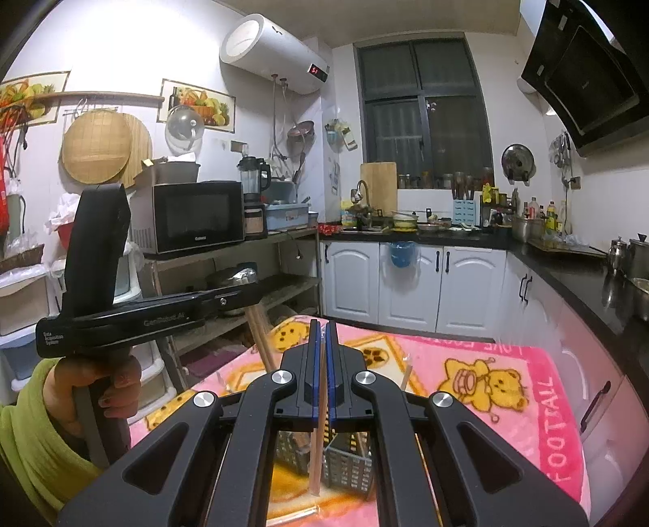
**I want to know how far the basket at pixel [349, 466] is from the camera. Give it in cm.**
~21.8 centimetres

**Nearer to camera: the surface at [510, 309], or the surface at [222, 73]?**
the surface at [510, 309]

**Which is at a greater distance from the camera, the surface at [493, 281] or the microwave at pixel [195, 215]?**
the surface at [493, 281]

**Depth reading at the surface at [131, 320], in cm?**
~9.9 centimetres

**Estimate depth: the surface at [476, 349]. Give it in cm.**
~53.6 centimetres

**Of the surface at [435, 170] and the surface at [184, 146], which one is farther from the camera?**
the surface at [435, 170]

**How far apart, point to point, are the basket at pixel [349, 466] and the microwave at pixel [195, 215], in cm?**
~94.3 centimetres

